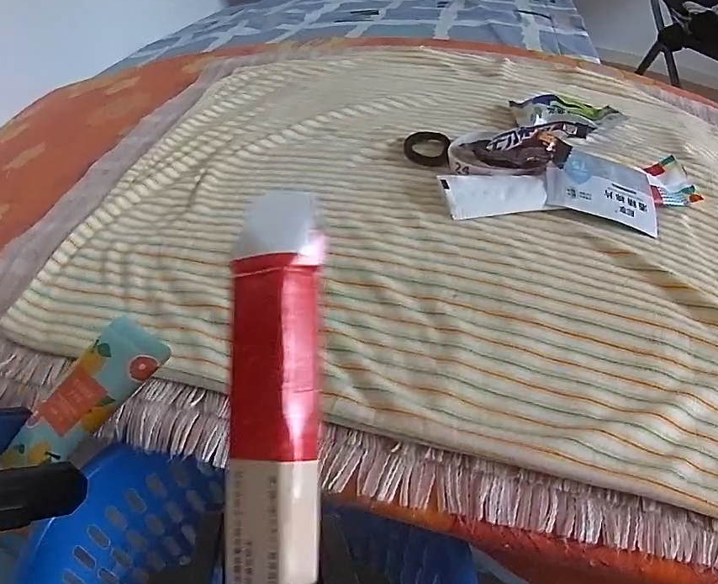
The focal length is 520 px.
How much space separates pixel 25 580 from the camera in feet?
0.691

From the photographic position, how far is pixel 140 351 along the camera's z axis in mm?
167

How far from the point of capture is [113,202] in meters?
0.360

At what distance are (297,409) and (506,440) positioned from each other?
13.4 cm

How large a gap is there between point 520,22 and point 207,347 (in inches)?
34.56

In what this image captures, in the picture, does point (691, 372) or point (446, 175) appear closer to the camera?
point (691, 372)

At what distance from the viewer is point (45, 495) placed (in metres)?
0.129

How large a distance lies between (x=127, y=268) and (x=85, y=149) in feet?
1.026

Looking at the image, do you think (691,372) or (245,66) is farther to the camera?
(245,66)

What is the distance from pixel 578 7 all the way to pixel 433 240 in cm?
178.7

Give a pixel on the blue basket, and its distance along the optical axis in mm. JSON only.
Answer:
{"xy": [106, 548], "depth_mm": 281}

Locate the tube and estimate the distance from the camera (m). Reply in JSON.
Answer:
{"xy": [89, 400], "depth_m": 0.156}

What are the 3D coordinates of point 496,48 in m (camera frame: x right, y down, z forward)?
(0.194, -0.330, 0.627)

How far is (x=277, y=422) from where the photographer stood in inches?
3.54

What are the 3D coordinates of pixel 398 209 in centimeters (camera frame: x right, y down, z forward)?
(2.5, -5.1, 31.9)

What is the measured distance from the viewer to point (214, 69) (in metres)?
0.604

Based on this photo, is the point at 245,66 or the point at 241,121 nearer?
the point at 241,121

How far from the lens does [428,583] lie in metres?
0.234

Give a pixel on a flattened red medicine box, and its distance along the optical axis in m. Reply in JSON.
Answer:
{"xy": [274, 480], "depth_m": 0.088}

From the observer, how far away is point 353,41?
682 millimetres
